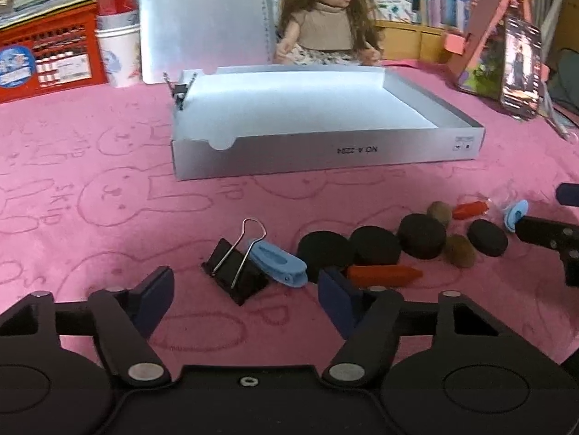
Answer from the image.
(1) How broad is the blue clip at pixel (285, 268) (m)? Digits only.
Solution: 0.016
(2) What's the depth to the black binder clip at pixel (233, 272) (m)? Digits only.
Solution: 0.179
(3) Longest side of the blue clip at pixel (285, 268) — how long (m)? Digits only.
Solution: 0.035
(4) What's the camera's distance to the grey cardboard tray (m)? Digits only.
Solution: 0.357
